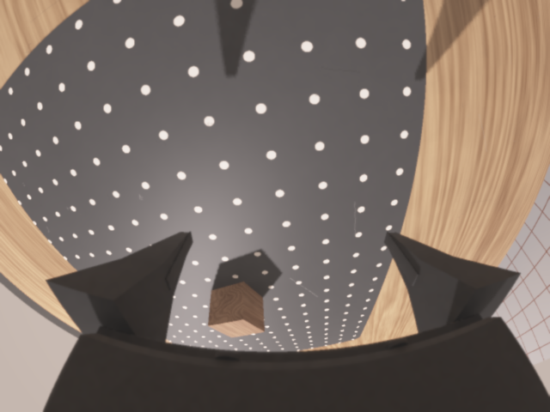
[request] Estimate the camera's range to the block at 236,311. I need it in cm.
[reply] Roughly 17 centimetres from the viewpoint.
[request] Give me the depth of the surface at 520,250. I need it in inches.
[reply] It's 11 inches away.
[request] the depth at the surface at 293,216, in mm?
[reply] Roughly 145 millimetres from the viewpoint.
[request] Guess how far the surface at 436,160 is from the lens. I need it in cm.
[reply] I'd estimate 12 centimetres.
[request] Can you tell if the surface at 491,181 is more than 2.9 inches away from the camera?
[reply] Yes
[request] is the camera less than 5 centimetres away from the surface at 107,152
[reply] No
